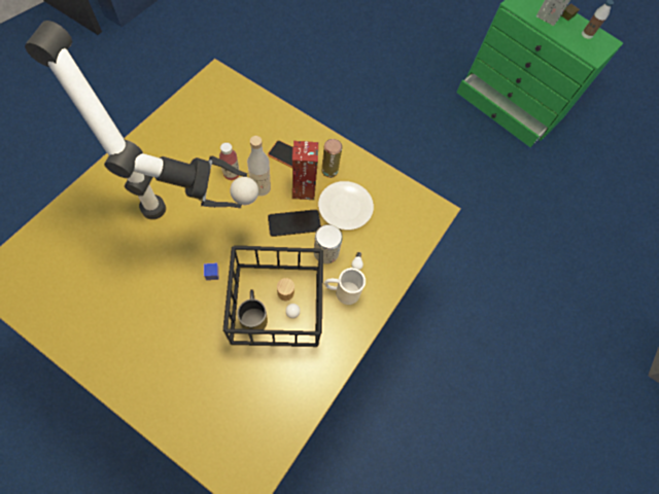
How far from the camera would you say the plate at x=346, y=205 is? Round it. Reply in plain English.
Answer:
About 1.4 metres.
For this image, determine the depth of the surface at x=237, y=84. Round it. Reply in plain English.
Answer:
The camera is 1.6 metres from the surface at x=237, y=84.
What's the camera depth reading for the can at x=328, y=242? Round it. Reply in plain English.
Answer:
The camera is 1.2 metres from the can at x=328, y=242.
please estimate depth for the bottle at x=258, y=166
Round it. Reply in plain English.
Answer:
The camera is 1.3 metres from the bottle at x=258, y=166.
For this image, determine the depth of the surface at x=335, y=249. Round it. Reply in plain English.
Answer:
1.2 metres, roughly.
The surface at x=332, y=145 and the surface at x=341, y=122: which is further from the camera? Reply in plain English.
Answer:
Probably the surface at x=341, y=122.
